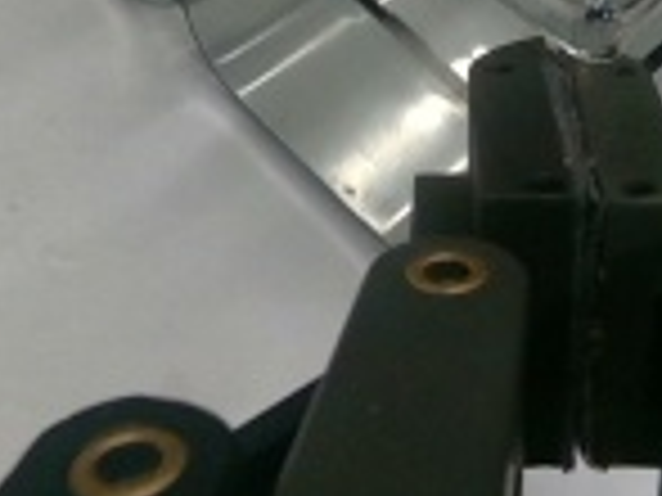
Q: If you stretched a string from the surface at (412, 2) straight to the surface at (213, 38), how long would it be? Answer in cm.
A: Approximately 3.6 cm.
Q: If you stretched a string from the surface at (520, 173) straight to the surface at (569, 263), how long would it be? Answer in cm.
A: Approximately 0.9 cm.
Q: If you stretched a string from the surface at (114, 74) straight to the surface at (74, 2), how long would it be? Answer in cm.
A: Approximately 1.5 cm.
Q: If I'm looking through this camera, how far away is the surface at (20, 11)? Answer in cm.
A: Depth: 16.1 cm.
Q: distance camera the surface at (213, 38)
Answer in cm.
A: That's 15.6 cm.
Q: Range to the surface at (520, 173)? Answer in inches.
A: That's 3.3 in.
